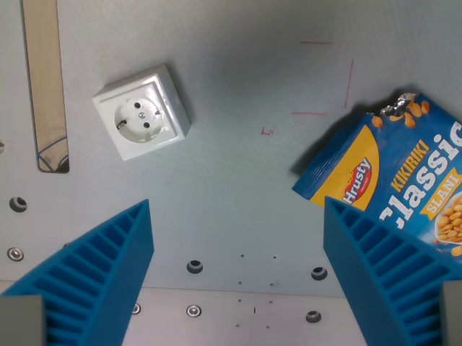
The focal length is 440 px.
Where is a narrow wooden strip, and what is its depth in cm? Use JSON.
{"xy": [45, 79], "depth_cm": 41.0}
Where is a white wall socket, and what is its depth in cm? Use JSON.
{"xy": [141, 112], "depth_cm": 38.6}
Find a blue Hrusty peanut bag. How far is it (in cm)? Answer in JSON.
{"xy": [393, 180], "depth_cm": 42.2}
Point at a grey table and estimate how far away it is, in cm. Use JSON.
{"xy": [238, 166], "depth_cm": 45.2}
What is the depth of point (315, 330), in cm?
54.7
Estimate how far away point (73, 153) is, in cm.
44.2
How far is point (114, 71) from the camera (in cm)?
40.8
